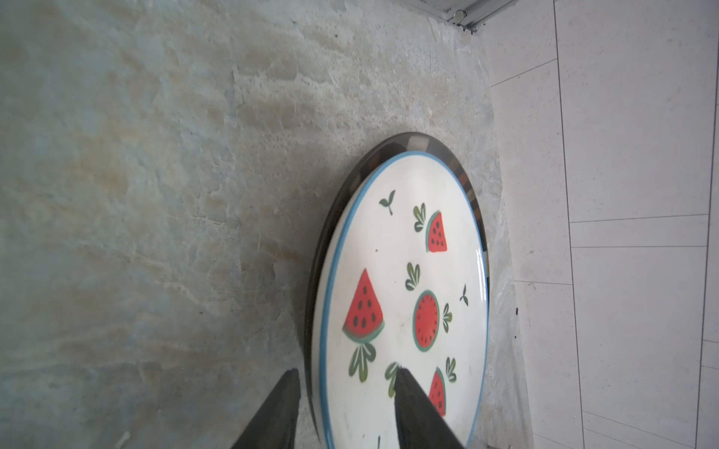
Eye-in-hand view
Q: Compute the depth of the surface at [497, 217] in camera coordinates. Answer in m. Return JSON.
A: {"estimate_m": 0.361}
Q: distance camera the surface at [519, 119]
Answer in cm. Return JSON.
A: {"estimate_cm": 37.5}
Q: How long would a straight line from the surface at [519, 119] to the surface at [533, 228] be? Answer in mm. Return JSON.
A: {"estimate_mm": 162}
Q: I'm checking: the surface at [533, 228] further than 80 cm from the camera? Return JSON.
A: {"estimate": false}
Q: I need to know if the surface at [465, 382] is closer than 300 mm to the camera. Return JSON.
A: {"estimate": true}
